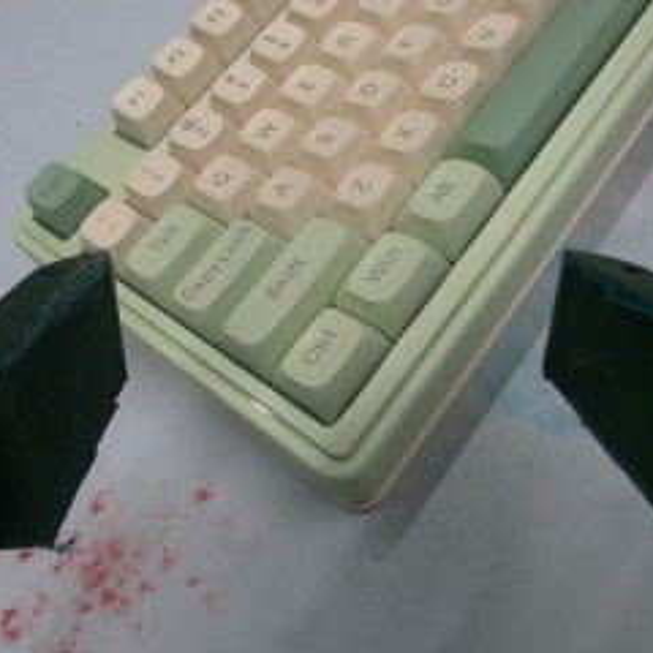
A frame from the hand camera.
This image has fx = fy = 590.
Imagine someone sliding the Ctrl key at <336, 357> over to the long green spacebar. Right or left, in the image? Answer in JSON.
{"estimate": "right"}
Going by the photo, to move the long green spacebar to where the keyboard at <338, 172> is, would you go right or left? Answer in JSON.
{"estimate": "left"}
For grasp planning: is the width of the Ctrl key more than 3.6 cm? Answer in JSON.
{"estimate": false}
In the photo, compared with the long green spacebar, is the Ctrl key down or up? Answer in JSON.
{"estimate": "down"}
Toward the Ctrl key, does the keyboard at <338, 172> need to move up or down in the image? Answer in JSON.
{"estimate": "down"}
